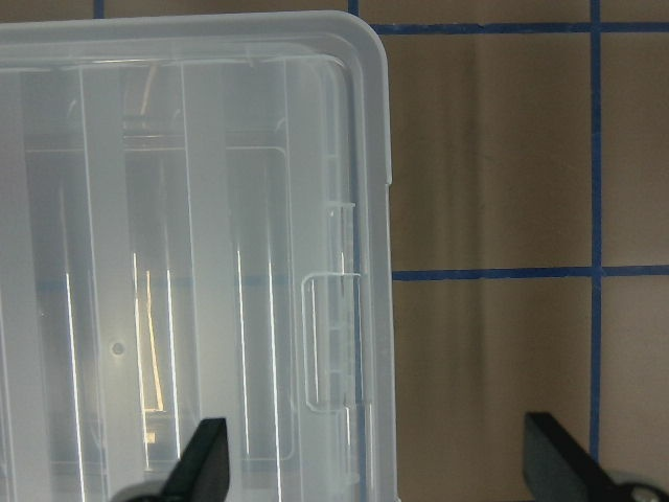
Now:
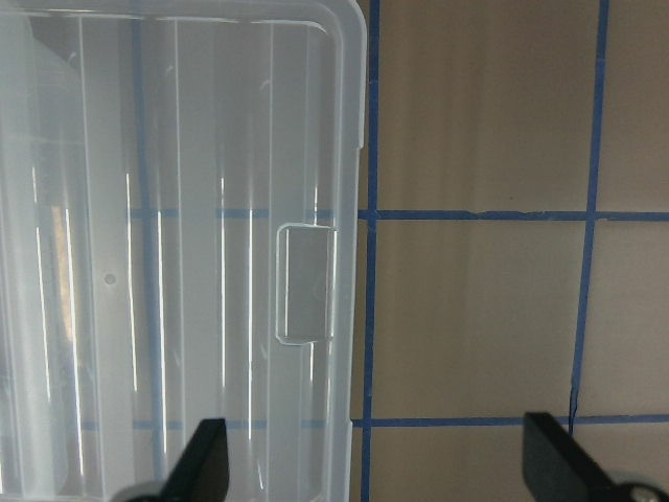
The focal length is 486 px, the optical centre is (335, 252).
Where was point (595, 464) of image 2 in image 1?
on the gripper
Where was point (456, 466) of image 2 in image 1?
out of view
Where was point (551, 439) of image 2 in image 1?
on the gripper
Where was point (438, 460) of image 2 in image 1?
out of view
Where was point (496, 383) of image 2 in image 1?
out of view
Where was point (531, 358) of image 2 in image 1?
out of view
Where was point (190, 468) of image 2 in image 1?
on the gripper
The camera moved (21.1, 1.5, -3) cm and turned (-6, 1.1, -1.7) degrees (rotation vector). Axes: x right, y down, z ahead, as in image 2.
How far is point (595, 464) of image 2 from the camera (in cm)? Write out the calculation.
Same point in image 1: it moves with the camera, so can't triangulate
Estimated depth ≈ 11.4 cm
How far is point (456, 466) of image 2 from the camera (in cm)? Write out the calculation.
Same point in image 1: out of view, so can't triangulate
Estimated depth ≈ 57.7 cm
